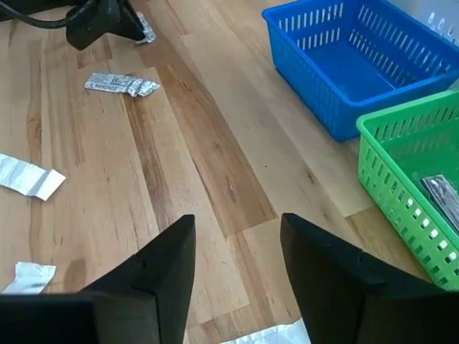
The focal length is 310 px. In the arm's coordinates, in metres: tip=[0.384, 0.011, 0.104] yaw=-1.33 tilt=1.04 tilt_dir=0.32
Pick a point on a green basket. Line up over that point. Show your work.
Green basket: at (444, 134)
Where the gripper would land: (255, 310)
Offset right in the picture ≈ 0.157 m
Offset up in the picture ≈ 0.120 m
Picture right, in the arm's axes = (cos(yaw), sin(yaw)) = (cos(-1.33), sin(-1.33)) = (0.238, -0.971)
Picture up, in the arm's axes = (-sin(yaw), cos(yaw)) = (0.971, 0.238)
Move = offset right · picture right + offset up · picture up = 0.157 · (0.238, -0.971) + 0.120 · (0.971, 0.238) = (0.154, -0.124) m
New position = tip + move = (0.384, 0.011) + (0.154, -0.124) = (0.538, -0.113) m
Length of the move = √(0.154² + (-0.124)²) = 0.198 m
Lined up before the move (within 0.02 m)? 0.198 ≥ 0.02, so no
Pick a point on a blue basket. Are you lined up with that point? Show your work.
Blue basket: at (361, 60)
Where the gripper would land: (255, 310)
Offset right in the picture ≈ 0.133 m
Offset up in the picture ≈ 0.242 m
Picture right, in the arm's axes = (cos(yaw), sin(yaw)) = (cos(-1.33), sin(-1.33)) = (0.238, -0.971)
Picture up, in the arm's axes = (-sin(yaw), cos(yaw)) = (0.971, 0.238)
Move = offset right · picture right + offset up · picture up = 0.133 · (0.238, -0.971) + 0.242 · (0.971, 0.238) = (0.267, -0.072) m
New position = tip + move = (0.384, 0.011) + (0.267, -0.072) = (0.651, -0.061) m
Length of the move = √(0.267² + (-0.072)²) = 0.277 m
Lined up (within 0.02 m)? 0.277 ≥ 0.02, so no
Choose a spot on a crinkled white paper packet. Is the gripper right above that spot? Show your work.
Crinkled white paper packet: at (10, 172)
Where the gripper would land: (255, 310)
Offset right in the picture ≈ -0.211 m
Offset up in the picture ≈ 0.120 m
Picture right, in the arm's axes = (cos(yaw), sin(yaw)) = (cos(-1.33), sin(-1.33)) = (0.238, -0.971)
Picture up, in the arm's axes = (-sin(yaw), cos(yaw)) = (0.971, 0.238)
Move = offset right · picture right + offset up · picture up = -0.211 · (0.238, -0.971) + 0.120 · (0.971, 0.238) = (0.066, 0.233) m
New position = tip + move = (0.384, 0.011) + (0.066, 0.233) = (0.450, 0.244) m
Length of the move = √(0.066² + 0.233²) = 0.242 m
Lined up (within 0.02 m)? 0.242 ≥ 0.02, so no
